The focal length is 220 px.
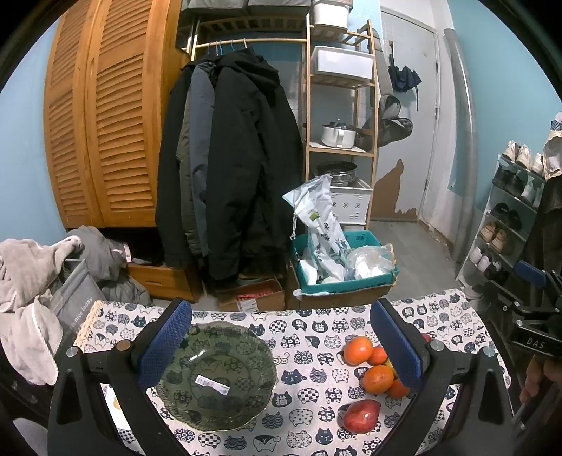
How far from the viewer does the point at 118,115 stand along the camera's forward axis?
1.675ft

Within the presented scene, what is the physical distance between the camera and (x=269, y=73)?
0.58 metres

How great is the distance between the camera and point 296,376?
1.162ft

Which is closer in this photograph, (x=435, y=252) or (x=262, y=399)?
(x=262, y=399)

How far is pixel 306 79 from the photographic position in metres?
0.67

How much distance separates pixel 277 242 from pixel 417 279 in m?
1.01

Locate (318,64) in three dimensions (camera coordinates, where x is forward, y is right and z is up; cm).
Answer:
(58.8, 14.0, 62.4)

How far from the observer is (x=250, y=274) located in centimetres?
99.2

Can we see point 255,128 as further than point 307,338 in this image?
Yes

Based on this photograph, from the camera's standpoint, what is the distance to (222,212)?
1.924 ft

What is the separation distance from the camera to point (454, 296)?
19.57 inches

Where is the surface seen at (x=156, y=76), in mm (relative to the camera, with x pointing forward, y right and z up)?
(461, -393, 511)

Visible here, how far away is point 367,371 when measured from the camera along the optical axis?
13.48 inches

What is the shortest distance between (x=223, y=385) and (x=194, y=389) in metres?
0.06

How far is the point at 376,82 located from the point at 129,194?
3.558 ft

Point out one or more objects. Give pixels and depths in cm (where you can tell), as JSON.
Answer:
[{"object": "cat-print tablecloth", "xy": [316, 326], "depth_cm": 47.1}, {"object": "dark green patterned glass bowl", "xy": [214, 372]}]

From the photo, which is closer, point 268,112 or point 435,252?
point 268,112

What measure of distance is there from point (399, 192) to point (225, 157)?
1.67 m
